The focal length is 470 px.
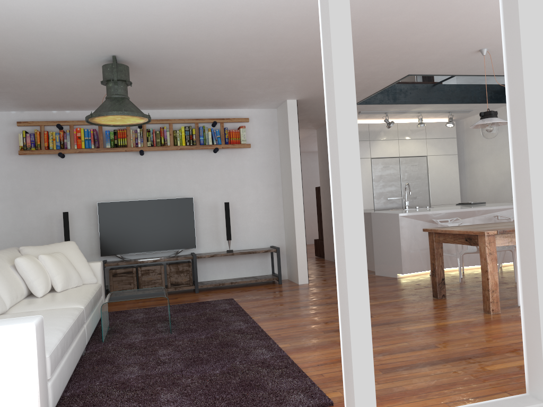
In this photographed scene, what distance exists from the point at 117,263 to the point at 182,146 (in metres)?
1.77

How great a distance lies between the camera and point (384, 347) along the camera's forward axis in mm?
3389

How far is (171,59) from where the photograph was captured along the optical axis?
173 inches

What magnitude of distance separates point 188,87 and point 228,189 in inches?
69.1

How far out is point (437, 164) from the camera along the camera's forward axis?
8642 millimetres

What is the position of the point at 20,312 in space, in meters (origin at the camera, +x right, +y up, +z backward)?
(-1.83, -0.80, -3.43)

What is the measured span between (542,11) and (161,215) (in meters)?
5.10

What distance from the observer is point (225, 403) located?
8.33 feet

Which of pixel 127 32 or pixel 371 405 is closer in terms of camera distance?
pixel 371 405

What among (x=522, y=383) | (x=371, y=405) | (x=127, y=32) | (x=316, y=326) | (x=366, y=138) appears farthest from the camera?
(x=366, y=138)

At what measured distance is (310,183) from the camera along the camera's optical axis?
12.9 m

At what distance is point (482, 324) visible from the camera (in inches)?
151

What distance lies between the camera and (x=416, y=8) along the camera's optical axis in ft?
11.8

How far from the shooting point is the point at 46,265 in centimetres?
428

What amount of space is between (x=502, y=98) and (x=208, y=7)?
5952 millimetres

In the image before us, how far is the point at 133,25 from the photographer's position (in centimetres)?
357

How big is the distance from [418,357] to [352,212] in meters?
1.80

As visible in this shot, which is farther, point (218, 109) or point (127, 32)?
point (218, 109)

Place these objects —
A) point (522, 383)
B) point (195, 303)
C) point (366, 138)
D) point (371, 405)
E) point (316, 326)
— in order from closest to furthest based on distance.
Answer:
point (371, 405) → point (522, 383) → point (316, 326) → point (195, 303) → point (366, 138)

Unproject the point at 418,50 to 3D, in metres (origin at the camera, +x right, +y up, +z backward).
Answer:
(1.44, 1.50, -4.61)

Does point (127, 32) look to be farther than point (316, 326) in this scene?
No

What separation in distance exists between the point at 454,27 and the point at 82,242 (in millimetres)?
5029

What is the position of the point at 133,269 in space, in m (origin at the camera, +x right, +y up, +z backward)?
(-1.77, -0.85, -6.03)
